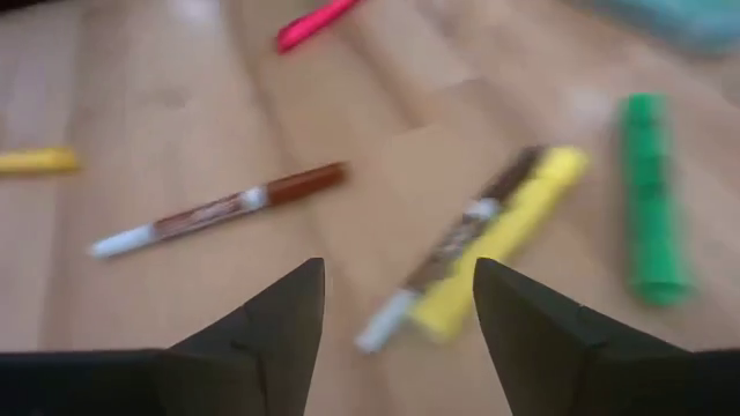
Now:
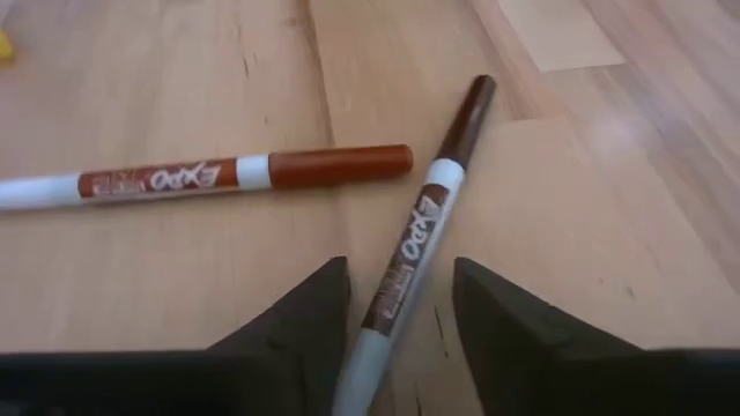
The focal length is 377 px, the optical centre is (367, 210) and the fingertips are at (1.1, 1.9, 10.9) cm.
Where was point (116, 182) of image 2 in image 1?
[174, 222]
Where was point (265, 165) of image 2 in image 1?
[263, 191]
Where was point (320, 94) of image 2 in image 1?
[280, 144]
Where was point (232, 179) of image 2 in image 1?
[243, 205]
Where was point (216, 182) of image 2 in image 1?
[234, 208]
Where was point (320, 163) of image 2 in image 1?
[294, 183]
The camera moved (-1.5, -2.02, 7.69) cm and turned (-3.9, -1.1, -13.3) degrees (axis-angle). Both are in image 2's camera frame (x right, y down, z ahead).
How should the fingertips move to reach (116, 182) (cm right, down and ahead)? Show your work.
Same point in image 1: (174, 222)
Lens distortion: small
Without the rotation = (174, 222) rotated by (3.9, 1.1, 13.3) degrees = (188, 153)
Disparity in x = 188 - 116 = 72 px
Pixels from centre = 188 - 367 = -179 px
Depth = (focal length * move right - pixels from centre * move ahead) / disparity = (377 * (-1.5) - (-179) * 7.69) / 72 = (-565.5 - (-1376.51)) / 72 = 811.01 / 72 = 11.3 cm
Right of the camera = (x - centre x) * depth / focal length = (116 - 367) * 11.3 / 377 = -7.5 cm
Down from the camera = (y - centre y) * depth / focal length = (182 - 210) * 11.3 / 377 = -0.8 cm
Offset = (right, down, depth) - fingertips = (-7.5, -0.8, 11.3) - (1.1, 1.9, 10.9) = (-8.6, -2.7, 0.4) cm
Between the fingers? no
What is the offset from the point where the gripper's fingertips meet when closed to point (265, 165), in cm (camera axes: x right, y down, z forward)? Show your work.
Same point in image 1: (263, 191)
Lens distortion: small
Without the rotation = (263, 191) rotated by (3.9, 1.1, 13.3) degrees = (280, 143)
Disparity in y = 143 - 165 = -22 px
Pixels from centre = 143 - 210 = -67 px
Depth = (focal length * move down - pixels from centre * move ahead) / disparity = (377 * (-2.02) - (-67) * 7.69) / (-22) = (-761.54 - (-515.23)) / (-22) = -246.31 / (-22) = 11.2 cm
Right of the camera = (x - centre x) * depth / focal length = (265 - 367) * 11.2 / 377 = -3.0 cm
Down from the camera = (y - centre y) * depth / focal length = (165 - 210) * 11.2 / 377 = -1.3 cm
Offset = (right, down, depth) - fingertips = (-3.0, -1.3, 11.2) - (1.1, 1.9, 10.9) = (-4.1, -3.2, 0.3) cm
Between the fingers? no
